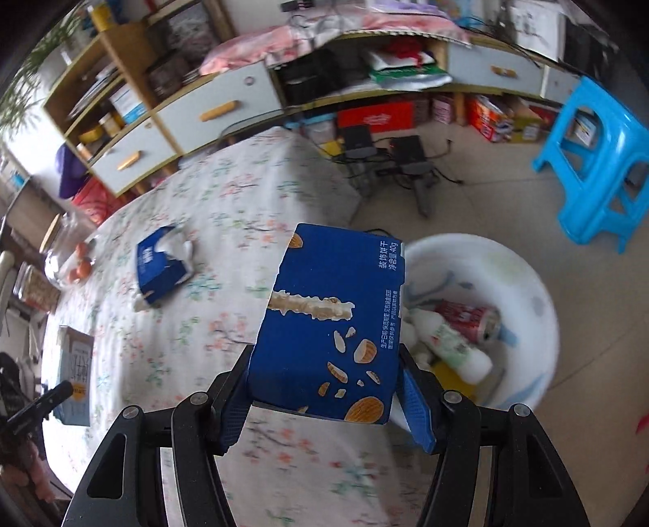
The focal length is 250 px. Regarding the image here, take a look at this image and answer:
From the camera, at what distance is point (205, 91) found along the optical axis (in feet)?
1.800

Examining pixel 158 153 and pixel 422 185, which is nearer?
pixel 422 185

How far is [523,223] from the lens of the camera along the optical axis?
21.16 inches

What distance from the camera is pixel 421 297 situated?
309 mm

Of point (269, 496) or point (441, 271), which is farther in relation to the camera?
point (441, 271)

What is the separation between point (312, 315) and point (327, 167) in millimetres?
385

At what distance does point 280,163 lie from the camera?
1.038 feet

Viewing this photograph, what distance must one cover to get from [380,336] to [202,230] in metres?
0.268

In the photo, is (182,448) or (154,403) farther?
(154,403)

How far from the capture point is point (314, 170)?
0.362 meters

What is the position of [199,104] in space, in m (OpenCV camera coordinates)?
(-0.373, -0.493, 0.580)

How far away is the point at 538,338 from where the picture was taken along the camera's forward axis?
0.163m

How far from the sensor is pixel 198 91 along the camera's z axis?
544mm

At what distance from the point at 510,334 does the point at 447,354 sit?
3.43 inches

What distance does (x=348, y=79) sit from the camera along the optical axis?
661 millimetres

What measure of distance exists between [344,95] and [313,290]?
2.513 feet

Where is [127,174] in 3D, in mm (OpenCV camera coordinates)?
(-756, -365, 705)

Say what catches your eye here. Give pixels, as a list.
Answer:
- white basin (541, 324)
